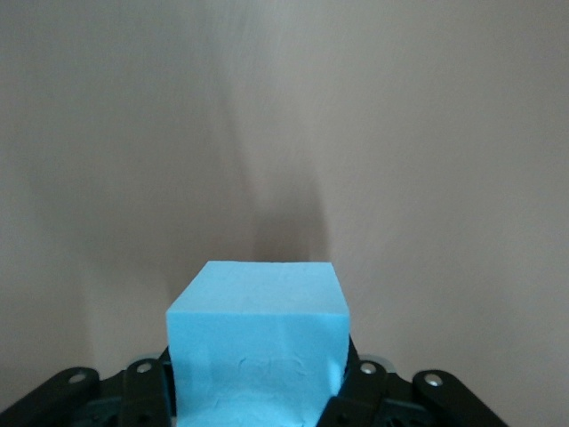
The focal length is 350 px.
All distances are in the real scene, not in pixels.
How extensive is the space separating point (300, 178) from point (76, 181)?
0.118 metres

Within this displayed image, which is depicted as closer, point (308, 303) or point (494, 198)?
point (308, 303)

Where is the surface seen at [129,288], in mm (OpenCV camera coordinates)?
(-87, 39, 189)

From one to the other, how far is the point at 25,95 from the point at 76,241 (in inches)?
3.04

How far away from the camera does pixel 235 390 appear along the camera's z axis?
0.362 feet

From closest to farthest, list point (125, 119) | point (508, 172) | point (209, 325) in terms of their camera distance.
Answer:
1. point (209, 325)
2. point (125, 119)
3. point (508, 172)

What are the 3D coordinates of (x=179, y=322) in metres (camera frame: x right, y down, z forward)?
(-0.034, 0.033, 0.107)

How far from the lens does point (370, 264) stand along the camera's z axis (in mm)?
198

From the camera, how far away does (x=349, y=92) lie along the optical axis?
0.604 feet

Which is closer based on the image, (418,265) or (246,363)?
(246,363)

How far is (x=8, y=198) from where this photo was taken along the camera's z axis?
17.8 cm

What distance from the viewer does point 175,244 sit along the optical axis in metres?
0.188

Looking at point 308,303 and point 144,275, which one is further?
point 144,275

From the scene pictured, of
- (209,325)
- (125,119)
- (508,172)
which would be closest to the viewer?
(209,325)

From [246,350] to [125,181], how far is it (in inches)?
4.70

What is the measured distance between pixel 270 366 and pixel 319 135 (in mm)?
122

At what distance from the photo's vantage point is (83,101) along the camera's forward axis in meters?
0.174

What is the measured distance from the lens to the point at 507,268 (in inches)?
8.08

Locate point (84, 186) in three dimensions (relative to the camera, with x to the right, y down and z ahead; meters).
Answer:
(-0.107, -0.016, 0.180)

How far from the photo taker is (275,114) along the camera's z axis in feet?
0.599

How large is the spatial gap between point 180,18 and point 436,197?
16.6 centimetres

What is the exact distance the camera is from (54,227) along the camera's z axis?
182mm

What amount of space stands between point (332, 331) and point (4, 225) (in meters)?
0.180
